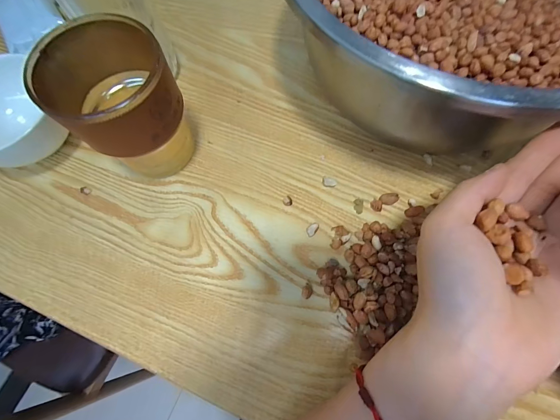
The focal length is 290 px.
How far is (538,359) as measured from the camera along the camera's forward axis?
0.415ft

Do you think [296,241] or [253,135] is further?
[253,135]

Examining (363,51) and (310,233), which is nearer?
(363,51)

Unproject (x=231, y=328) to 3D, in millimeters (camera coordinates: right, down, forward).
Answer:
(-39, 95, 227)

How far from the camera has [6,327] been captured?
49.1 centimetres

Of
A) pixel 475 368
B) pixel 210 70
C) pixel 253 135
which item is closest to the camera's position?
pixel 475 368

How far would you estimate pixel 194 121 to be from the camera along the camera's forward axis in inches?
11.64

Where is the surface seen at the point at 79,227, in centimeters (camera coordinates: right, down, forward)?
(-18.3, 1.6, 26.0)

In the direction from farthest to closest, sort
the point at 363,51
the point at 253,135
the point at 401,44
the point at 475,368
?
the point at 253,135 → the point at 401,44 → the point at 363,51 → the point at 475,368

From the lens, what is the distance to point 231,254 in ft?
0.809

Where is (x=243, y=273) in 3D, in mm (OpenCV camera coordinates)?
(-31, 54, 241)

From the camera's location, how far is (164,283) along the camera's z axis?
24.1 centimetres

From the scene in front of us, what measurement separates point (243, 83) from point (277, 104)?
4.8cm

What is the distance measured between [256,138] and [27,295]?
0.794 ft

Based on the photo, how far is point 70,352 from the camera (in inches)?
20.31

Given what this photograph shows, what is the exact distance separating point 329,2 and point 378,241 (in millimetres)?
221

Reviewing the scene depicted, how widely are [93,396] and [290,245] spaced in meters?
0.537

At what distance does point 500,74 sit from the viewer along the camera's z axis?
0.239 m

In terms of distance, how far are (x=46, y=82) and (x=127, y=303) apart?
6.73 inches

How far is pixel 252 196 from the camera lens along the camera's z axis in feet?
0.867

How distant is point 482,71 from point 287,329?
26.5 centimetres

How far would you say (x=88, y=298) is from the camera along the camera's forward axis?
9.43 inches
